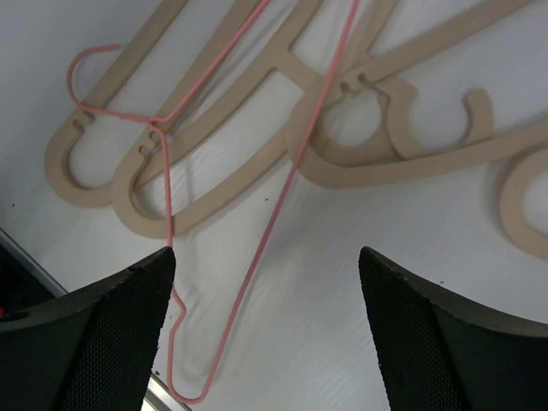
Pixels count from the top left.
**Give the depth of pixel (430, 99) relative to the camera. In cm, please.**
25.8

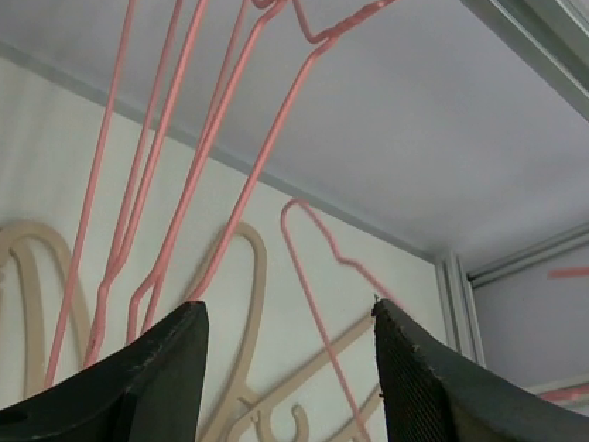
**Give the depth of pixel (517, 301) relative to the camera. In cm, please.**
106.9

